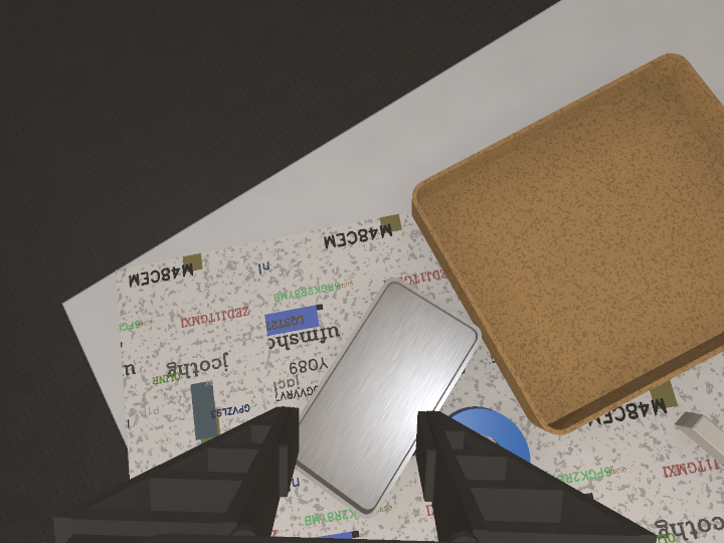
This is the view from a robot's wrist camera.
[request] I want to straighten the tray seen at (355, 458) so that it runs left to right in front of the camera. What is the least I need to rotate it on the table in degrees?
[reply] 57°
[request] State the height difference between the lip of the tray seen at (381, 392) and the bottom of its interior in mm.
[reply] 12 mm
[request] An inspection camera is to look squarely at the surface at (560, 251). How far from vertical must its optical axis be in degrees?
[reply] 0°
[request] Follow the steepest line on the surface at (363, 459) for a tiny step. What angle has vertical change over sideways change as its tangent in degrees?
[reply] 0°
